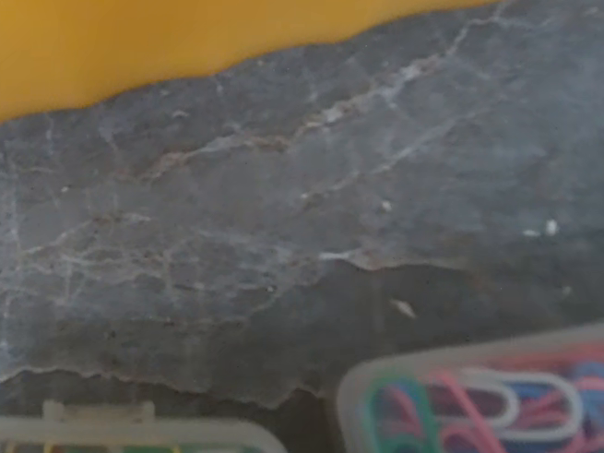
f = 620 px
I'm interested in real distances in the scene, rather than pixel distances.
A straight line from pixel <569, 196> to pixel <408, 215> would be 0.03 m long.
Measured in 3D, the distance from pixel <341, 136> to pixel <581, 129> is 0.04 m.
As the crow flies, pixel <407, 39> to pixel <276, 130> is 0.03 m.
